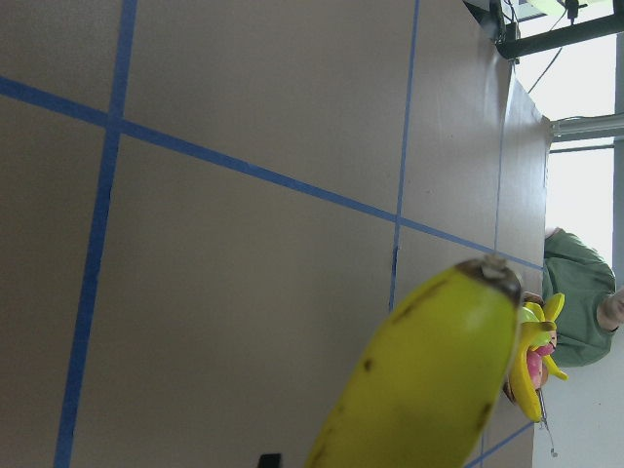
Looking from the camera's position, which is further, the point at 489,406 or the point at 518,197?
the point at 518,197

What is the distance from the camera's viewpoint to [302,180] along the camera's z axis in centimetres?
45.1

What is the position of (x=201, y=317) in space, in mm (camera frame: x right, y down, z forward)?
(-88, 65, 360)

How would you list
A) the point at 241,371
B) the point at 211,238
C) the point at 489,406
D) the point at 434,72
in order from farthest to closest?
the point at 434,72 → the point at 241,371 → the point at 211,238 → the point at 489,406

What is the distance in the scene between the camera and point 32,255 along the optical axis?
0.266 meters

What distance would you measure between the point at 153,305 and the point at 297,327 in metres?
0.163

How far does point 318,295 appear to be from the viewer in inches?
18.63

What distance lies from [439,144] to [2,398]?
0.618m

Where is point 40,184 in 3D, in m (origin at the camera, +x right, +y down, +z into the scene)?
(-0.162, -0.030, 0.269)

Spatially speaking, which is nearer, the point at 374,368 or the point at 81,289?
the point at 374,368

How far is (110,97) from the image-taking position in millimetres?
301

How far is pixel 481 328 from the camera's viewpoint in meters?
0.146

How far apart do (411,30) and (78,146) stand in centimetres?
49.3

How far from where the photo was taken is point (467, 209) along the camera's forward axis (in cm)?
78.7

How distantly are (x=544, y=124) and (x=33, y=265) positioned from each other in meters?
1.229

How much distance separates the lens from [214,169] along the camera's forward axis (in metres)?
0.367

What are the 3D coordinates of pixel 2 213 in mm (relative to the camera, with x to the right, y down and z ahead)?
(-174, -13, 254)

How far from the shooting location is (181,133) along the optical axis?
0.343 meters

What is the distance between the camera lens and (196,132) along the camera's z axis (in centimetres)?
35.3

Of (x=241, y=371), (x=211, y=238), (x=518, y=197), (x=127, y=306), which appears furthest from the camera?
(x=518, y=197)

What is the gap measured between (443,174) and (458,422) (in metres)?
0.612

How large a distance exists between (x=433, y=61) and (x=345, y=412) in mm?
644

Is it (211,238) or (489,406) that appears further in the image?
(211,238)
